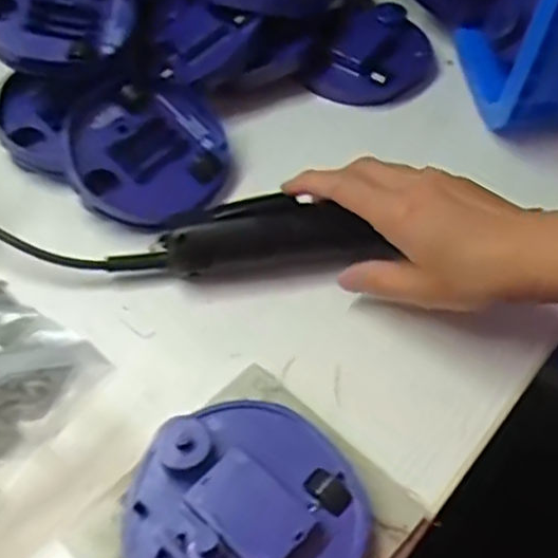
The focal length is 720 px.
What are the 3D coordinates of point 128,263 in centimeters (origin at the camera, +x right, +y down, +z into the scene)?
(-9.2, -0.9, 43.9)

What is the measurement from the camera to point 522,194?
54.7cm

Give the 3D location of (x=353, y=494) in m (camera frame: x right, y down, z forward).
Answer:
(0.036, 0.103, 0.349)

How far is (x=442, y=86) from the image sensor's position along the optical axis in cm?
55.0

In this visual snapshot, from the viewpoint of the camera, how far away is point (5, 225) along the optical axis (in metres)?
0.450

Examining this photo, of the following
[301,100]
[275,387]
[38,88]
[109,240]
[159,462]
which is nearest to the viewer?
[159,462]

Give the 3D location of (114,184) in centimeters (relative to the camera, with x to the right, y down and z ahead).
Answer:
(-10.7, -6.2, 46.8)

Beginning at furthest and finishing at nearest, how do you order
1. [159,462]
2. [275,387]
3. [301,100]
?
1. [301,100]
2. [275,387]
3. [159,462]

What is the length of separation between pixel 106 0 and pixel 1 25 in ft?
0.258

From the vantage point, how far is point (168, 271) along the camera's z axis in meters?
0.438

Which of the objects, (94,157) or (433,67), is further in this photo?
(433,67)

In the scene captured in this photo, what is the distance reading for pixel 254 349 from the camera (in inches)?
16.53

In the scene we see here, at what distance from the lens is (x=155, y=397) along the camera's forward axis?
412mm

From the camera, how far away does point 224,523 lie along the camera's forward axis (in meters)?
0.329

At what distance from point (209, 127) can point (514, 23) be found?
228mm

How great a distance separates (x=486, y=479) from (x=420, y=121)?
28.7 centimetres

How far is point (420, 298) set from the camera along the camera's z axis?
0.396 meters

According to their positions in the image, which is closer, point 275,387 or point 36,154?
point 275,387

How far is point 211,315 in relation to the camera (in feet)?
1.410

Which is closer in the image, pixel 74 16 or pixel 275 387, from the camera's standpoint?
pixel 275 387

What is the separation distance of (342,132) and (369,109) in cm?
2.9

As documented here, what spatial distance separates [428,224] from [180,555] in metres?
0.202

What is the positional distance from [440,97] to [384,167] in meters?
0.167
